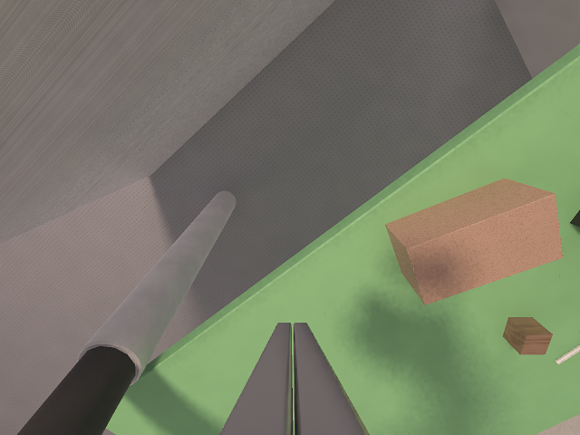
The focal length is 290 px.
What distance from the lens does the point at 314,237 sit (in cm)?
123.4

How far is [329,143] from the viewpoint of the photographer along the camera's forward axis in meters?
1.10

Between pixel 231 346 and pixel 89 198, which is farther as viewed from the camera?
pixel 89 198

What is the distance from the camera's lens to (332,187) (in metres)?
1.16

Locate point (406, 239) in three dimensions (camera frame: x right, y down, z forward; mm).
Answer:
(125, 24, 308)

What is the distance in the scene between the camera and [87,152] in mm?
485

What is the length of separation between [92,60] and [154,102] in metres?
0.23

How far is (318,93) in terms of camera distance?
3.408ft

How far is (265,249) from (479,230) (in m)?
1.02

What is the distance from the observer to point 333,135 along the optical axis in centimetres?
108.9

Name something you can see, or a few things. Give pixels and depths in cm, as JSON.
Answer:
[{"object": "box", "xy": [477, 238], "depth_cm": 28.9}, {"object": "cube", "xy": [526, 335], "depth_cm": 37.8}]

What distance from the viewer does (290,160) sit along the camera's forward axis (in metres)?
1.12

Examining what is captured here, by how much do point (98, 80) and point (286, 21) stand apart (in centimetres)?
55.3

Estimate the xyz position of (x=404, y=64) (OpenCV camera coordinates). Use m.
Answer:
(0.403, -0.537, 1.009)

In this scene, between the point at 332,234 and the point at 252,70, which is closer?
the point at 332,234

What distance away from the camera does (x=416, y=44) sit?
0.99 meters

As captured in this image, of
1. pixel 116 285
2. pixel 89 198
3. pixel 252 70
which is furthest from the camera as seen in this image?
pixel 116 285

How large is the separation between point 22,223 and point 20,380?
156.7 centimetres
